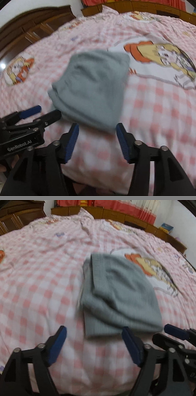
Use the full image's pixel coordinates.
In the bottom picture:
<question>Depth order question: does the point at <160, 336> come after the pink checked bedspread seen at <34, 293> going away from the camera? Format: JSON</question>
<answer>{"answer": false}</answer>
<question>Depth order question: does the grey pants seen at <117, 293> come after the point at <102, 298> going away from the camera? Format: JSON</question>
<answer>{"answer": true}</answer>
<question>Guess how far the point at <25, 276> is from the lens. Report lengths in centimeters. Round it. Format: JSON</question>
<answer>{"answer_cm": 17}</answer>
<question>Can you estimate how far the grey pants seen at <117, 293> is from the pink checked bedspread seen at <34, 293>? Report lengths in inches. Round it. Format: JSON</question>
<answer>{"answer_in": 6}</answer>
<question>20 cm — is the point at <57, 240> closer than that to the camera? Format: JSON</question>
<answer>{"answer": false}</answer>
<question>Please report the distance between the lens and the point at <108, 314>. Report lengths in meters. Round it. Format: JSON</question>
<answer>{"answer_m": 0.12}</answer>
